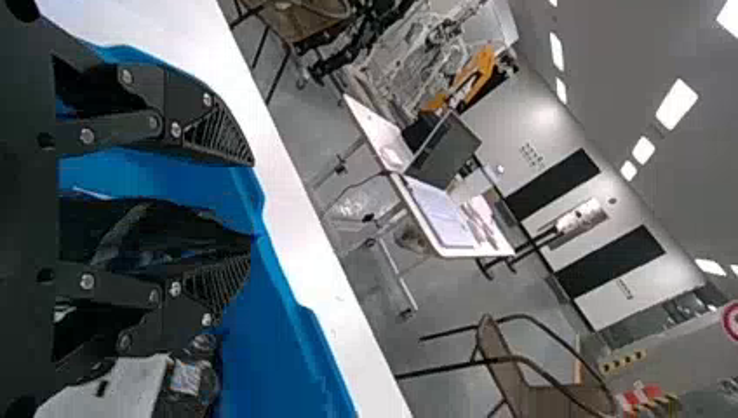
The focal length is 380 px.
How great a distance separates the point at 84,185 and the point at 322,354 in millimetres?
199

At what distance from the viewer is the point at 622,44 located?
171.90 inches

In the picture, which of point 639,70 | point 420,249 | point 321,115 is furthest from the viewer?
point 639,70

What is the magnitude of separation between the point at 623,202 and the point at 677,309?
93.94 inches

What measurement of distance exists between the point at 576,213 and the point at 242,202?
8863mm

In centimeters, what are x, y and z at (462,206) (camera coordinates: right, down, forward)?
(35.3, -0.3, 153.4)

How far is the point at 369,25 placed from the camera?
3188 millimetres

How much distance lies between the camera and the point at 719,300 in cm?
733.5

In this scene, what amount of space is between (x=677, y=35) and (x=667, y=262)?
5893 mm

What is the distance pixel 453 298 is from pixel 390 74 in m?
3.394

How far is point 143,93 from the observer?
0.123 metres

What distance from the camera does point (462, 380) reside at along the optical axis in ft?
7.545

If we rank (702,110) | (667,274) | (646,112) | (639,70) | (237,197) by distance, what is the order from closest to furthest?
(237,197) < (702,110) < (639,70) < (646,112) < (667,274)

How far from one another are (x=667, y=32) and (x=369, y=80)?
10.257 feet

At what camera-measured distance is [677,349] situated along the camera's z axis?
6.046m

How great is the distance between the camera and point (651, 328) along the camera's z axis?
25.332ft

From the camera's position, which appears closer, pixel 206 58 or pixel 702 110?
pixel 206 58

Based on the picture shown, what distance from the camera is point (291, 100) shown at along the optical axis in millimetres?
2769

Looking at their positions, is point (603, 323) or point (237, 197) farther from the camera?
point (603, 323)

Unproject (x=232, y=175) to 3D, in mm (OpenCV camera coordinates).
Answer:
(-107, -24, 285)

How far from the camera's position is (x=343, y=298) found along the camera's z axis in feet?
1.393

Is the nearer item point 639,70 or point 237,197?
point 237,197

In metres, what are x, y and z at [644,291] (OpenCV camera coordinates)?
(5.591, 1.752, 7.760)
